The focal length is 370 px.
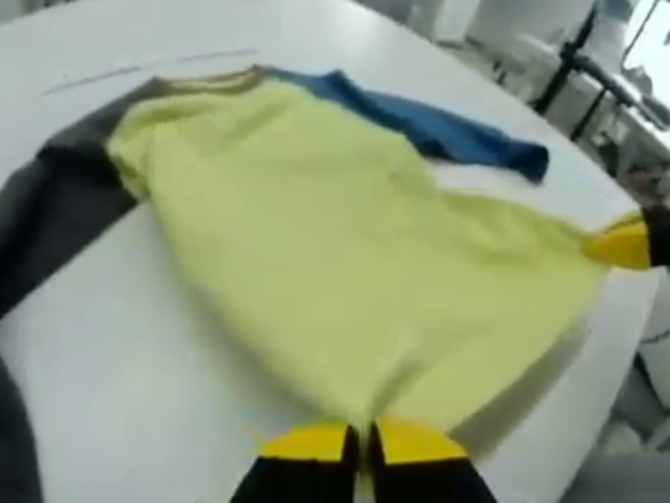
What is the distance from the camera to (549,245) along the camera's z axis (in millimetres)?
226

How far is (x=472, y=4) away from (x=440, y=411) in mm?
4753

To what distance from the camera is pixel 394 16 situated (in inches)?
88.72

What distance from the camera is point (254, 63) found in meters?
0.40

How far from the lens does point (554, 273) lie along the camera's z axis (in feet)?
0.70

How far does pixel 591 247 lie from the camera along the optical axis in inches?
8.18

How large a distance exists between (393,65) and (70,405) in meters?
0.58

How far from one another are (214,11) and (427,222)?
0.61 m

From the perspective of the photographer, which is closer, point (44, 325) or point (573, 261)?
point (44, 325)

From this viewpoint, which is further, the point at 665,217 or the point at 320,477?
the point at 665,217

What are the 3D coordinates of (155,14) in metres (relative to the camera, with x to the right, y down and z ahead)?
(-0.336, -0.436, 0.519)

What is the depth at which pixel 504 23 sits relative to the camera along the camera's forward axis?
367.7 centimetres

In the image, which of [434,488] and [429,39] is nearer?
[434,488]

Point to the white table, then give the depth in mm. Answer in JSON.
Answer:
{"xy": [137, 377], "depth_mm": 160}

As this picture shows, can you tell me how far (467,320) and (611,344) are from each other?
0.19 meters

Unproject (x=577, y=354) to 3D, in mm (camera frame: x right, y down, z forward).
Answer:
(186, 78, 233)

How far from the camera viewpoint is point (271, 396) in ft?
0.56

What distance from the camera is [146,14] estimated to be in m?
0.52
